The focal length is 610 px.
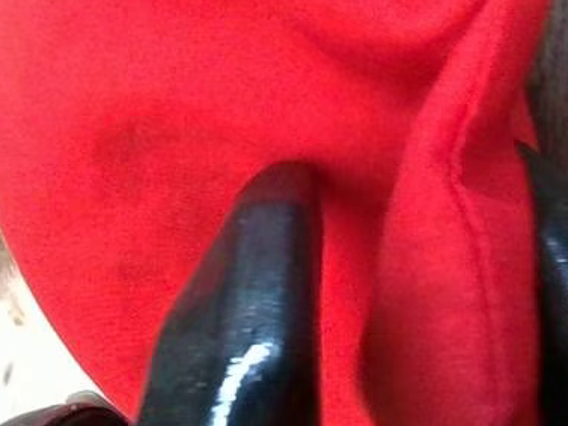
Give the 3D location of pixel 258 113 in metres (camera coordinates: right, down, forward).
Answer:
(-0.004, -0.016, 0.097)

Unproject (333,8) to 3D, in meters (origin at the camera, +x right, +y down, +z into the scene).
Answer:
(0.007, -0.027, 0.078)

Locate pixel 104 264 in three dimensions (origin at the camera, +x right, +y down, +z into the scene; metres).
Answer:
(-0.038, 0.011, 0.131)

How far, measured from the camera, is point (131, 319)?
133mm

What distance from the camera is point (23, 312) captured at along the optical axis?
84.5 cm

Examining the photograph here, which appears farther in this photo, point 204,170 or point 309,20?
point 204,170

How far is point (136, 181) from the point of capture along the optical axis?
118 millimetres

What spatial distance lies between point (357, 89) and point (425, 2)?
0.017 meters

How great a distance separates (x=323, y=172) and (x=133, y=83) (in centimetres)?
4.1

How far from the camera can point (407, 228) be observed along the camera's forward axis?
0.061 m

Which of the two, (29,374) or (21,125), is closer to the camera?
(21,125)

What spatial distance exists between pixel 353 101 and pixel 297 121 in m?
0.011

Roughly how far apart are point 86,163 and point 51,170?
11mm

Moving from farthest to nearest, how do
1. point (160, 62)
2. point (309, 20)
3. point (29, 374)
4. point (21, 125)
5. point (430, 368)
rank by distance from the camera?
point (29, 374)
point (21, 125)
point (160, 62)
point (309, 20)
point (430, 368)

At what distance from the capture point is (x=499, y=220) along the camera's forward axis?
0.193ft

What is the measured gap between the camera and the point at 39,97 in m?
0.123

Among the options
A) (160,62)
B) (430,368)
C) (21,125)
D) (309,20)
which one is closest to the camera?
(430,368)

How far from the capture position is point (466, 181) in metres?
0.059

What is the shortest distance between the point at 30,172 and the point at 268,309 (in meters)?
0.094

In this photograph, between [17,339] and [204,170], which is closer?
[204,170]

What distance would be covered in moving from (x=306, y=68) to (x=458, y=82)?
0.107ft

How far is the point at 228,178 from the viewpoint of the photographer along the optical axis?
10.6 cm

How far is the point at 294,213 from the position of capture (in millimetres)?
66
